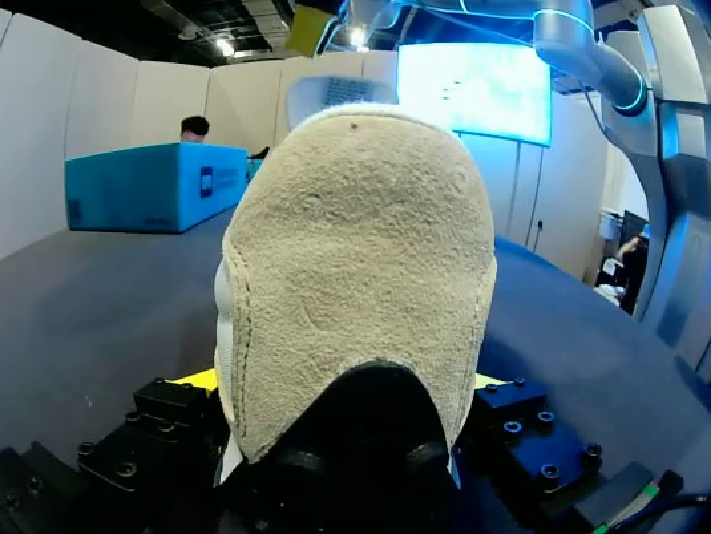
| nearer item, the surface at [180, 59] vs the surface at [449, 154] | The surface at [449, 154] |
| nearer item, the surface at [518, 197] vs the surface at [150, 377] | The surface at [150, 377] |
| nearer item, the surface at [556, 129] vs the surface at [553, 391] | The surface at [553, 391] |
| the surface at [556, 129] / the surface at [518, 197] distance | 2.5 ft |
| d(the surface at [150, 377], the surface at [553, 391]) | 0.8 ft |
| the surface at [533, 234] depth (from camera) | 7.1 ft |
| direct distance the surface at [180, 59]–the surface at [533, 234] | 17.8 ft |
